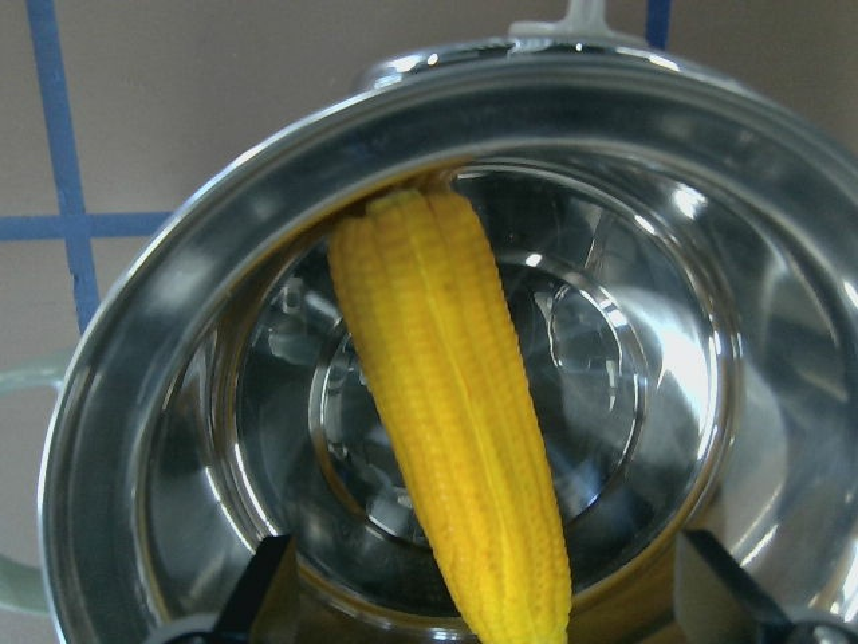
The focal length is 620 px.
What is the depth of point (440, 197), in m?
0.179
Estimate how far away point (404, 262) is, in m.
0.179
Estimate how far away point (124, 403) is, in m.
0.144
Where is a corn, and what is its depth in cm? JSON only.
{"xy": [418, 289], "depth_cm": 18.0}
